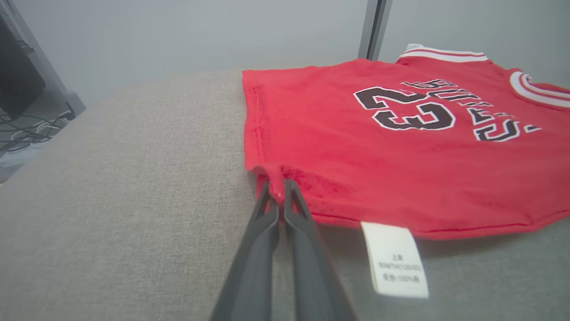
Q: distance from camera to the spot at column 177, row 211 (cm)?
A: Around 16.9 centimetres.
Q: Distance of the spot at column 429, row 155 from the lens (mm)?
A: Around 181 millimetres.
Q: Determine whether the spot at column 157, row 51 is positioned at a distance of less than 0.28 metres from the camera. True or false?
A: False.
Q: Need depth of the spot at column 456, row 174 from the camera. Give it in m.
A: Around 0.162 metres.
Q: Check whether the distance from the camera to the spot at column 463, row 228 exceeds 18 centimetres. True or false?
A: False.
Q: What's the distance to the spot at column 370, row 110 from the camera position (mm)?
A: Around 239 millimetres.
